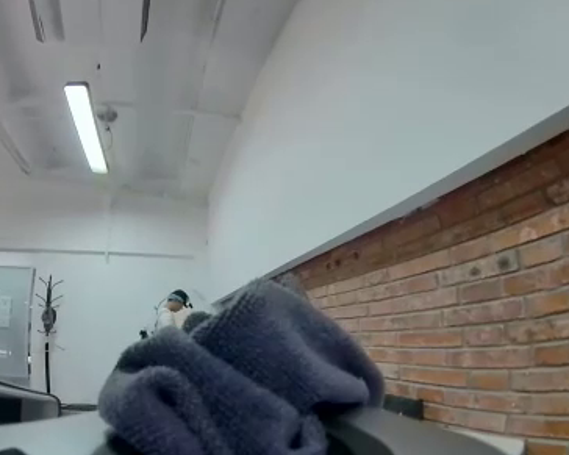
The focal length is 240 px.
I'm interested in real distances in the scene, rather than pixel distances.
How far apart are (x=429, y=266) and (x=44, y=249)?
412.4 cm

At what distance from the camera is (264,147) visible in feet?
5.549

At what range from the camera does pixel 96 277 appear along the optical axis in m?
2.555

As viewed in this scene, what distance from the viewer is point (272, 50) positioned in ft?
5.704

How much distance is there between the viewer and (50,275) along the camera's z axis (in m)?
2.234

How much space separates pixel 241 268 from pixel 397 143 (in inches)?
59.79

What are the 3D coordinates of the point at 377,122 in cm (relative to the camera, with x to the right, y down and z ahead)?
(31.7, -35.8, 78.2)

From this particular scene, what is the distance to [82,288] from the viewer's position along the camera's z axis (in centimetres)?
239.9

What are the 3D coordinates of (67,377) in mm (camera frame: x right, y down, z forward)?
(-2701, 1804, 1826)

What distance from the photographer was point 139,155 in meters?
2.707

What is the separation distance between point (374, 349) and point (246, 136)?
77.79 inches

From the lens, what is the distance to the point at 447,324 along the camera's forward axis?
606mm

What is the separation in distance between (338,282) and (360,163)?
0.532 meters

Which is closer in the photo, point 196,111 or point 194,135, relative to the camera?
point 196,111

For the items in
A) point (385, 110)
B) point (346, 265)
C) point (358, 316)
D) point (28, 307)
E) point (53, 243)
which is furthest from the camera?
point (53, 243)

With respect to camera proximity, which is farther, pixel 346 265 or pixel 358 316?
pixel 346 265

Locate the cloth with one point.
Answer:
(236, 412)

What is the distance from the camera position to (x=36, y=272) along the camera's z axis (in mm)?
2148
